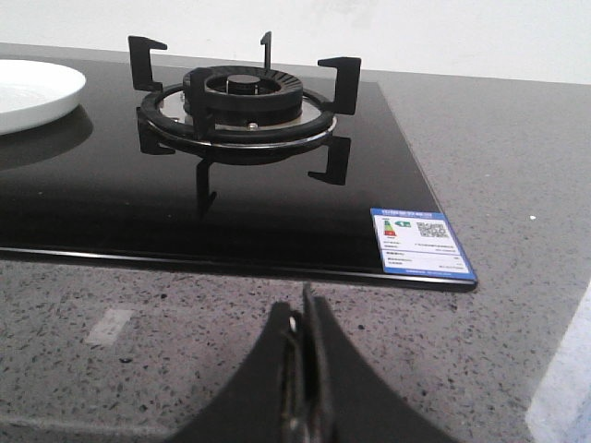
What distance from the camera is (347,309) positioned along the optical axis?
0.210m

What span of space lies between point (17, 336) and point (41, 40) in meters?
0.635

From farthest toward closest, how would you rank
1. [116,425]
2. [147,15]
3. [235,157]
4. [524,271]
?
[147,15], [235,157], [524,271], [116,425]

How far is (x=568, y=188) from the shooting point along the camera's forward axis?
346mm

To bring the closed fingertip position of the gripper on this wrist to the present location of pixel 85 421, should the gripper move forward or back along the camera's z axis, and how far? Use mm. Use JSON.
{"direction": "forward", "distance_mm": 38}

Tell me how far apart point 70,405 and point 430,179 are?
0.275 m

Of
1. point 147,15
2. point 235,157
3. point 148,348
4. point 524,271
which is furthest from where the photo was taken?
point 147,15

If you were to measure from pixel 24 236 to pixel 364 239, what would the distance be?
17.9 cm

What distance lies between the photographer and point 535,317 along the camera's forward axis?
0.703 feet

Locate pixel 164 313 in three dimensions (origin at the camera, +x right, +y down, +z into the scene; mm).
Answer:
(-59, 45, 201)

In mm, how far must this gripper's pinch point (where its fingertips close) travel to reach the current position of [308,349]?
23

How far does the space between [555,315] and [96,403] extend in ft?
0.664

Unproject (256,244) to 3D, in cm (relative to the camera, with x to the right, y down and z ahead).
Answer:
(-2.3, 1.7, 24.2)

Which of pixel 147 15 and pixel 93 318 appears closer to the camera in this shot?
pixel 93 318

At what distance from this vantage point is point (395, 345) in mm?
192

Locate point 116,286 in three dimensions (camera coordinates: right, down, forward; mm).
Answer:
(-86, 35, 214)

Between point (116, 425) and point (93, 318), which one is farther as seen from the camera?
point (93, 318)

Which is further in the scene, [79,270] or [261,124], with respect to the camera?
[261,124]

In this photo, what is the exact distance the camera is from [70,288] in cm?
21.2

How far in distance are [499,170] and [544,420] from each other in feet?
0.795

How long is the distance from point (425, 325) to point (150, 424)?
0.120 meters

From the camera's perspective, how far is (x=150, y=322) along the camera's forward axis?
19.6 centimetres

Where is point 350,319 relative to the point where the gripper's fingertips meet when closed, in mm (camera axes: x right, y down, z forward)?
(23, 17, 87)

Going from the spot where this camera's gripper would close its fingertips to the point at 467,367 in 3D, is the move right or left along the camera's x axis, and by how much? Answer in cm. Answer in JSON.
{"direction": "right", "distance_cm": 6.8}

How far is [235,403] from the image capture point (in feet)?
0.235

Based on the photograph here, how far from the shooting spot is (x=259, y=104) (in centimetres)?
36.9

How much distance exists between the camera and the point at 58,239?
237 millimetres
